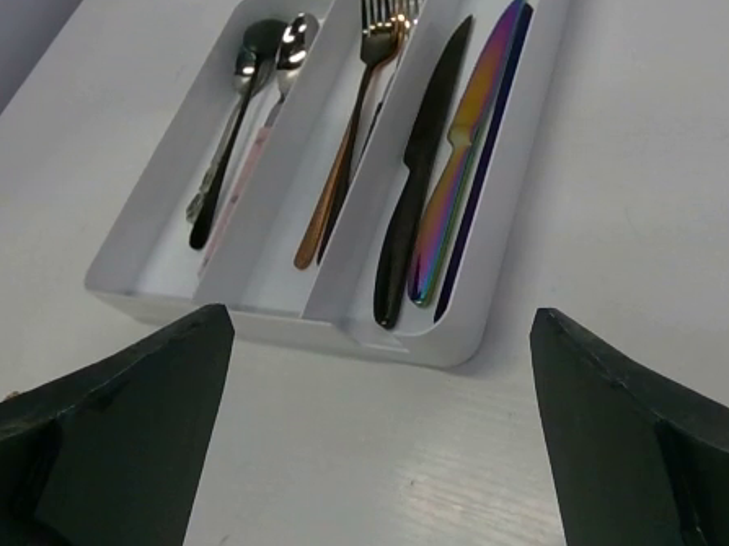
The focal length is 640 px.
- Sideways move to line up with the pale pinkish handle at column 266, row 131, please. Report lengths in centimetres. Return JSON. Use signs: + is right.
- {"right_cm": -8.8}
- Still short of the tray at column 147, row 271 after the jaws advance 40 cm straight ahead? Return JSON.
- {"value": false}
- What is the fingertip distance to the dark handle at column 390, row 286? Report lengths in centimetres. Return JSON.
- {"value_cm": 17.4}
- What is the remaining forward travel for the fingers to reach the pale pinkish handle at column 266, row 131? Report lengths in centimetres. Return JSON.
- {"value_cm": 25.5}
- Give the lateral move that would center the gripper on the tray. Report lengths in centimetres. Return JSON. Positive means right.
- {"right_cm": -16.8}
